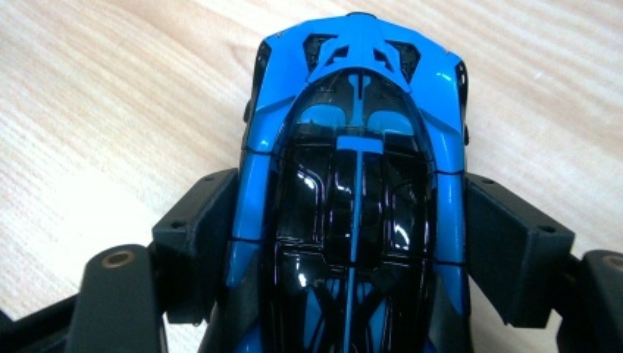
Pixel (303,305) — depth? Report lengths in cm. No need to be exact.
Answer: About 7 cm
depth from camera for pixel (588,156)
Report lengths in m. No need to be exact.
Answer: About 0.12 m
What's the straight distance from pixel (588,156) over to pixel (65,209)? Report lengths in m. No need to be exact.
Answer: About 0.20 m
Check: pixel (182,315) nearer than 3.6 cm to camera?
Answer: No
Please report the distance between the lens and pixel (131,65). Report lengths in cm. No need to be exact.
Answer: About 14 cm
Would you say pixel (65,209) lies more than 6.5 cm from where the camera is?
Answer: Yes
